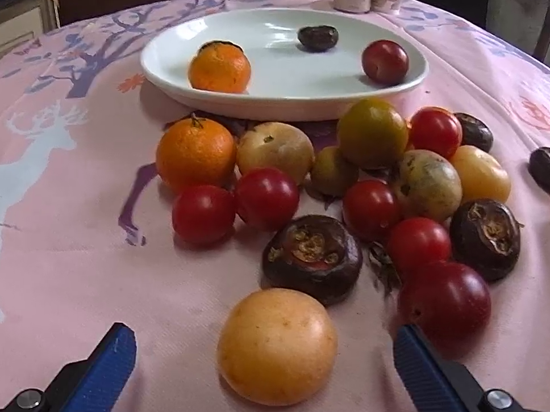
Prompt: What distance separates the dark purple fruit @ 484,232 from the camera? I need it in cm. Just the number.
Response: 14.5

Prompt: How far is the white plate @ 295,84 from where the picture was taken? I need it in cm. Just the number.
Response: 27.8

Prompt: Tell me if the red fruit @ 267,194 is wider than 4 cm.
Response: No.

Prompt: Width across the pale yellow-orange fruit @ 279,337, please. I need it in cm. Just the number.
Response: 4.0

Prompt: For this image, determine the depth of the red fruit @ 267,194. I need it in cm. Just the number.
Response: 15.3

